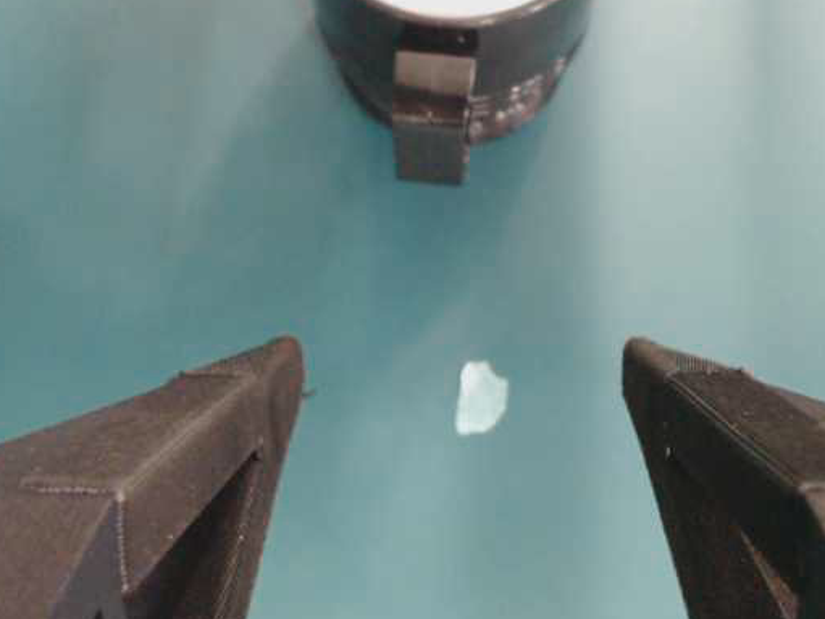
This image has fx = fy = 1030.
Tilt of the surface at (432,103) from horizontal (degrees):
28
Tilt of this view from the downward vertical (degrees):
15
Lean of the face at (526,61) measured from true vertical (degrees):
1
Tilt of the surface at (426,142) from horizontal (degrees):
89
